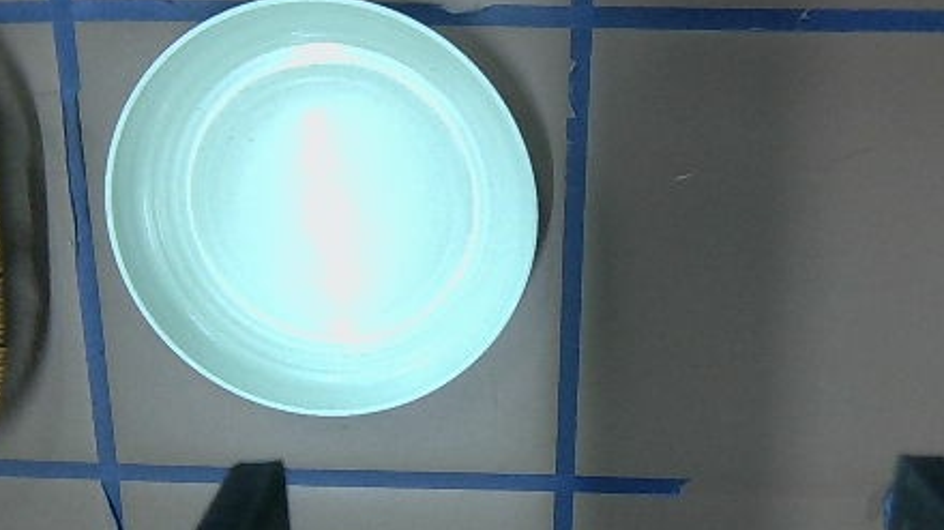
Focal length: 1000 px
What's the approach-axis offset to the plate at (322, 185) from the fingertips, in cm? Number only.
31.7
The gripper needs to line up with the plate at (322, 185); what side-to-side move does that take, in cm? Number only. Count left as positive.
10.9
